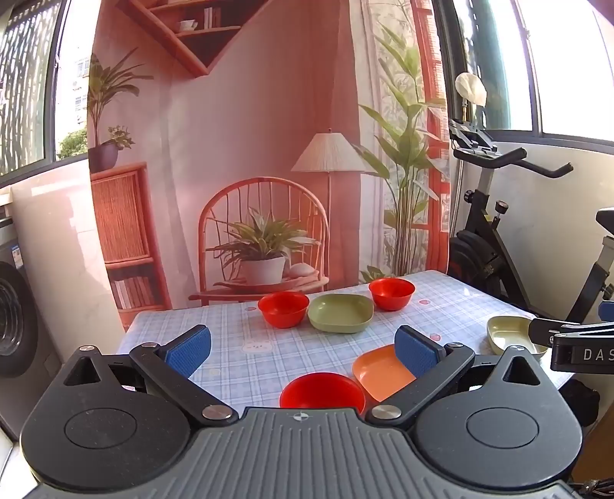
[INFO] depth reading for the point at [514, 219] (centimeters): 98
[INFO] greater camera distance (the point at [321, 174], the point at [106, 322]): point at [106, 322]
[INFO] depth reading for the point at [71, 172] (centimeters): 83
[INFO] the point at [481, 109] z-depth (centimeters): 113
